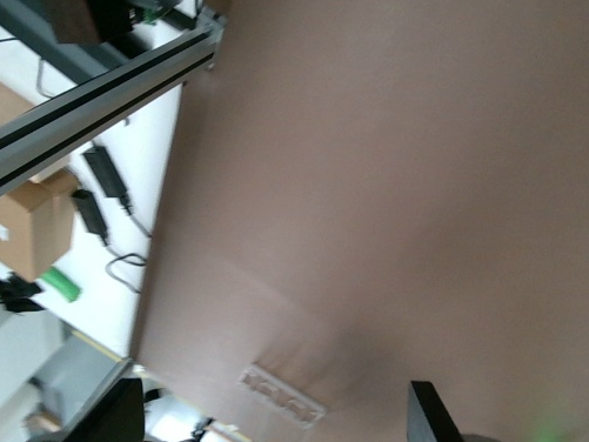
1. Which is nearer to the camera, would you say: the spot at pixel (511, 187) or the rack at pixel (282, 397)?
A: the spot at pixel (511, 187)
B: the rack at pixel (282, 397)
A: the spot at pixel (511, 187)
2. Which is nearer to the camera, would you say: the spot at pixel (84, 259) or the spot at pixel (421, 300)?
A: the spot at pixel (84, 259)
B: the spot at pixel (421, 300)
B: the spot at pixel (421, 300)
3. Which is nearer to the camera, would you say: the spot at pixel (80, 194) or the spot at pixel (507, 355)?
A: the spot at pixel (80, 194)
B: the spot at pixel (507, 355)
B: the spot at pixel (507, 355)
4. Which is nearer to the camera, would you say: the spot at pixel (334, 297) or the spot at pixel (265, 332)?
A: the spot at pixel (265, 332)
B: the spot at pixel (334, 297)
B: the spot at pixel (334, 297)
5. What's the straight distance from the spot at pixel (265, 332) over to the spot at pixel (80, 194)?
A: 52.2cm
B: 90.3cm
A: 52.2cm
